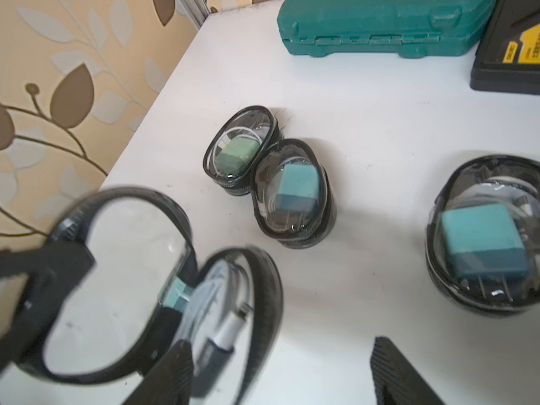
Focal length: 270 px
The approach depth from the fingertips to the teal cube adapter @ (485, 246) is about 8cm.
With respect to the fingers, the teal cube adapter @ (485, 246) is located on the right.
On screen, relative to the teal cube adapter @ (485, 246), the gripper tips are lower.
